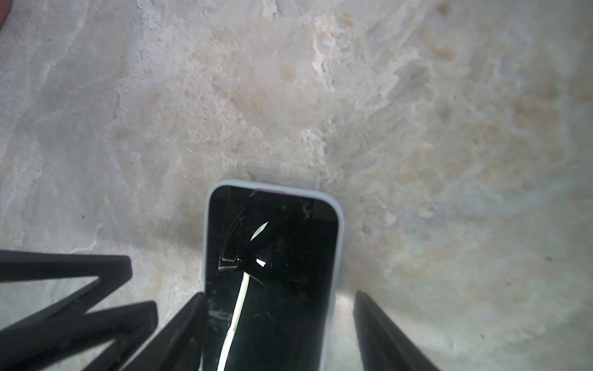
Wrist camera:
my fingertips and the phone at pixel (272, 228): how far apart, in cm? Round it.
Answer: About 4 centimeters
